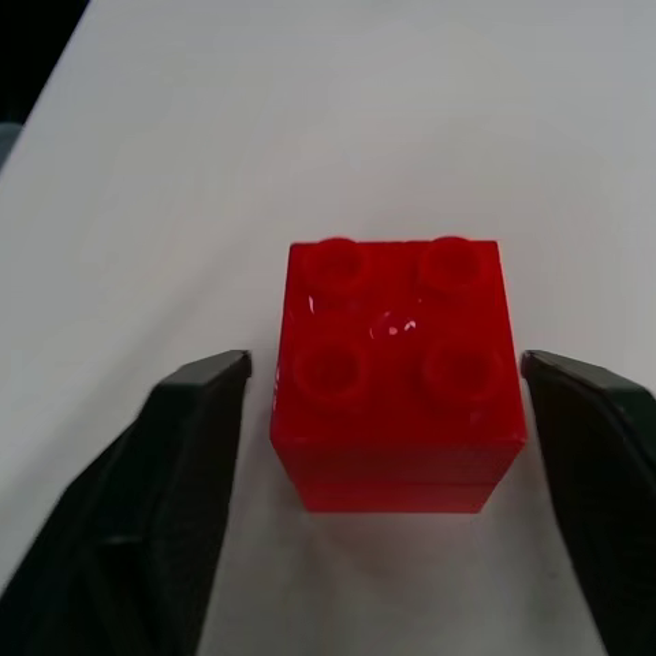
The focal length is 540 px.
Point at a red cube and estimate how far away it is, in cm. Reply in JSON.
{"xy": [398, 417], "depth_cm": 7.6}
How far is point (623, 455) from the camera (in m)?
0.067
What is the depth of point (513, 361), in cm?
7.9
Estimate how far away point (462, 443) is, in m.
0.074
